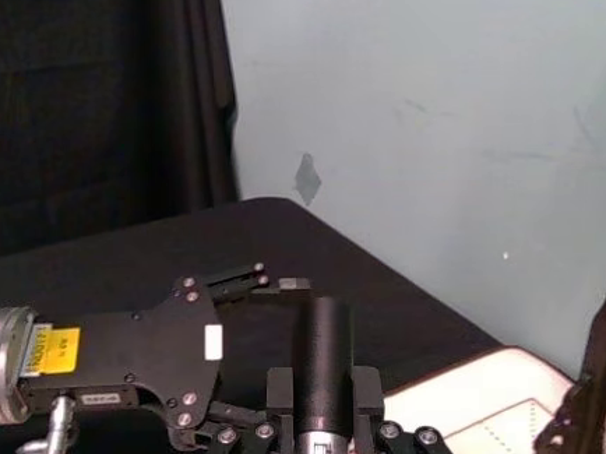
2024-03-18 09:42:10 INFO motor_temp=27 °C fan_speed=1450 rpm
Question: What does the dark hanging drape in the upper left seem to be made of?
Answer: It seems to be made of black fabric.

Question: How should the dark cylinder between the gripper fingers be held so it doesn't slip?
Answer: Grip it firmly but gently around its sides and keep it upright.

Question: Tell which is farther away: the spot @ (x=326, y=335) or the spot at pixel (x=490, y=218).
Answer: The spot at pixel (x=490, y=218) is deeper.

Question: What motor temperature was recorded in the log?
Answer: 27 °C

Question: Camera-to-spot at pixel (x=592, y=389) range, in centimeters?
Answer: Its depth is about 28.1 centimeters.

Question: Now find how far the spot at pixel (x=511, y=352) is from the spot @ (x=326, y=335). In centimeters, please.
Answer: Somewhere around 34.2 centimeters.

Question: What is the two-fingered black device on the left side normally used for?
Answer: Gripping and holding objects

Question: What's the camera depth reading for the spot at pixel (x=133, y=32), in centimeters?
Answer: Its depth is about 82.4 centimeters.

